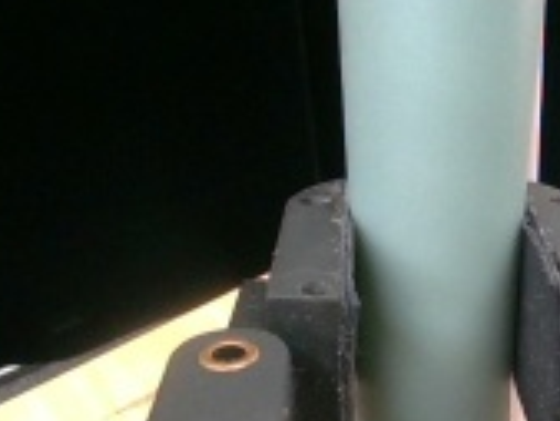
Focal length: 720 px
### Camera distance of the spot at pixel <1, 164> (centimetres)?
117.7

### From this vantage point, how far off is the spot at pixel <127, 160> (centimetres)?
128.5

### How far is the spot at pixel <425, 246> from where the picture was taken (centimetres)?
8.6

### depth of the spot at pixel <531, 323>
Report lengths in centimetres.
8.5

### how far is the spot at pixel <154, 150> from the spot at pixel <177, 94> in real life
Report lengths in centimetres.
10.7

